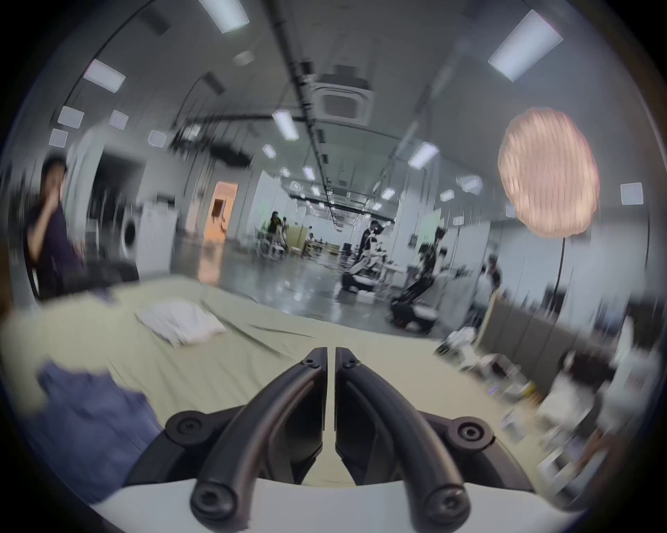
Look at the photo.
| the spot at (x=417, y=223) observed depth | 5.65 m |
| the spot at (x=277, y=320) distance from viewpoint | 0.84 m |
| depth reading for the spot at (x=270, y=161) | 6.19 m |
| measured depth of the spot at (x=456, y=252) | 3.06 m |
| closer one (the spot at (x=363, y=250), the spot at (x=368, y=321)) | the spot at (x=368, y=321) |
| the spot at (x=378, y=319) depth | 2.70 m |
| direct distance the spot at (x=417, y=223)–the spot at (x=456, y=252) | 2.85 m |
